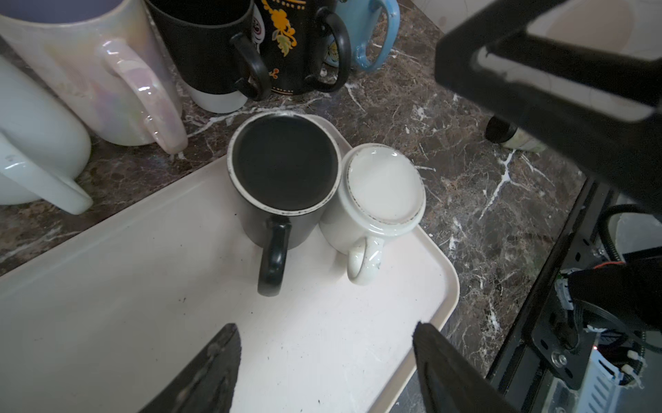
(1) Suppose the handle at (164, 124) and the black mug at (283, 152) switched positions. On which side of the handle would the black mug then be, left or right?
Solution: Left
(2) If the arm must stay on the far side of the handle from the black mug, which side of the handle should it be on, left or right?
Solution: Left
